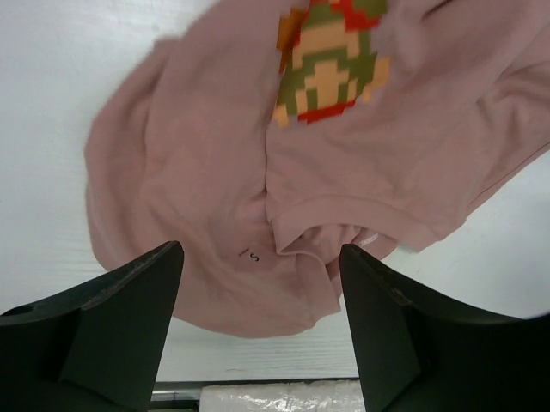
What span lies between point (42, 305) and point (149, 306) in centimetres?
3.8

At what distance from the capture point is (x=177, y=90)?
19.6cm

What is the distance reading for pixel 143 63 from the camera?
0.676ft

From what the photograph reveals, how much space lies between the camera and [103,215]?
21.4cm

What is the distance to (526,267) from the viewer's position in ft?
1.032

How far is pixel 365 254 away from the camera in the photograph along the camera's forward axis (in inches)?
4.92

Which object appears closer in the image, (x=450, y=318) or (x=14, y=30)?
(x=450, y=318)

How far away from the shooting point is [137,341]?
10.4 cm

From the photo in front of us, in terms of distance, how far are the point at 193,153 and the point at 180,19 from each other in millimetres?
91

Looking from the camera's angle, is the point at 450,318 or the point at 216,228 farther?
the point at 216,228

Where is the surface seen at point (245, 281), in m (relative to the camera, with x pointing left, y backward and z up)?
(0.019, -0.246, -0.052)

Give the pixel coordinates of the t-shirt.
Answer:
[197,154]

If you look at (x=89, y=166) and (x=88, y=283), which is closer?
(x=88, y=283)

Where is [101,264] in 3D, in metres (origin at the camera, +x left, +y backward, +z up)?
(0.119, -0.234, -0.037)

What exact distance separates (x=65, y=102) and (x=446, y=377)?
0.810ft

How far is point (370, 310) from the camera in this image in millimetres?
104

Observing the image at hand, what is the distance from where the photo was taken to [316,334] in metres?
0.287

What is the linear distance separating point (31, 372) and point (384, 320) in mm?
80
